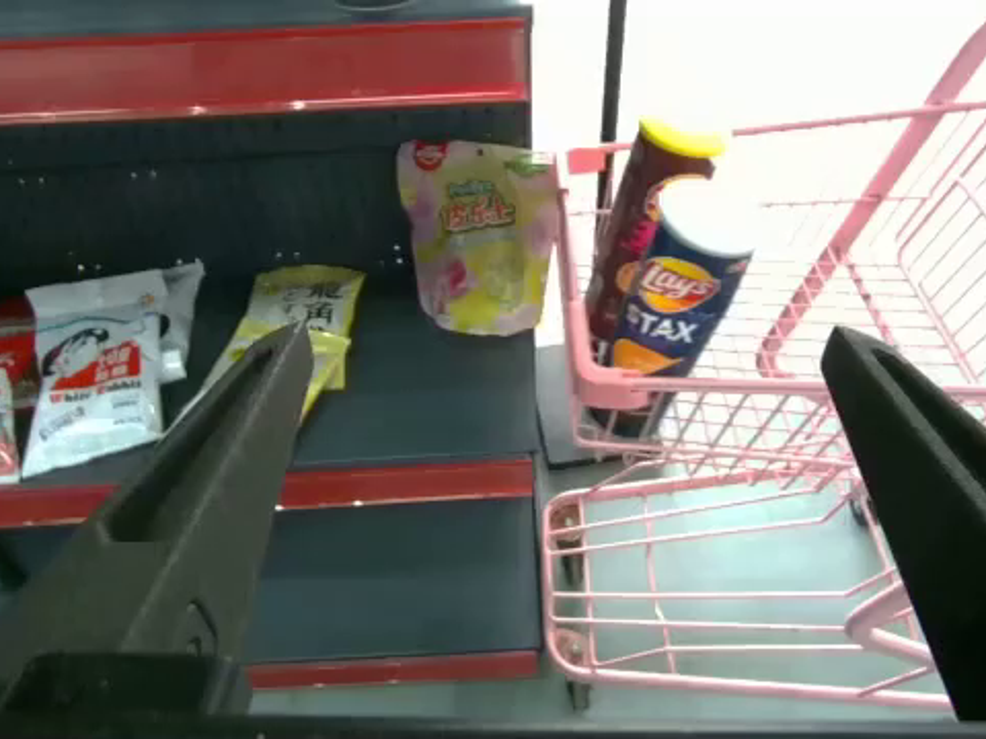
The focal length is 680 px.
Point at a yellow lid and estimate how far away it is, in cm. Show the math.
Pixel: (701, 144)
Opposite edges: (640, 129), (723, 150)
Size in the image = sqrt((723 - 640)^2 + (150 - 129)^2) = 86 px
Real size ≈ 6.0 cm
Depth = focal length * real size / size in the image = 680 * 6.0 / 86 = 47.4 cm
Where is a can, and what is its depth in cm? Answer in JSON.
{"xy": [687, 276], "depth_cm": 41.8}
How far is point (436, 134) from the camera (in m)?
0.696
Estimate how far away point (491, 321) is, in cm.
72.7
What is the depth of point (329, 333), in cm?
72.6
